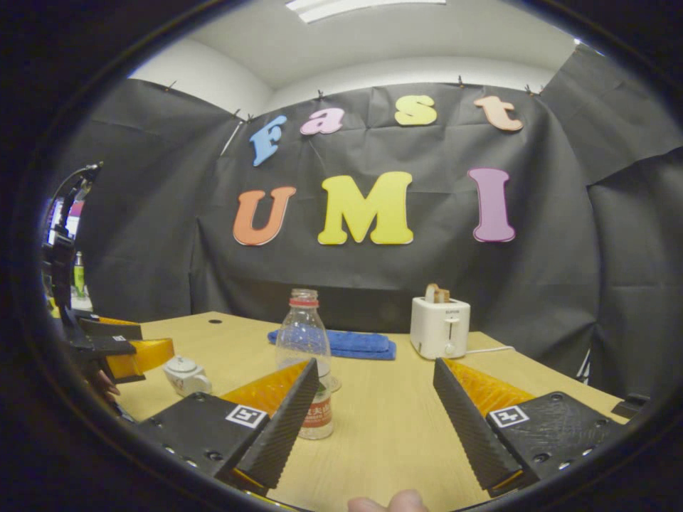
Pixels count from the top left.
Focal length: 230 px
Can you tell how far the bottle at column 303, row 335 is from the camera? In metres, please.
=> 0.215 metres
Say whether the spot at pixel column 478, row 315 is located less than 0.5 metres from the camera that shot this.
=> nope
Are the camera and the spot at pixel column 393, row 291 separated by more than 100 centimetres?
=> nope
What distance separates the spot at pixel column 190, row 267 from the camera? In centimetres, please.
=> 97.3 centimetres
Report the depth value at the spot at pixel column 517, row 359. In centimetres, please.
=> 41.4 centimetres
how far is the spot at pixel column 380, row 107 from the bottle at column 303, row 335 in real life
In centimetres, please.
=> 117.2 centimetres
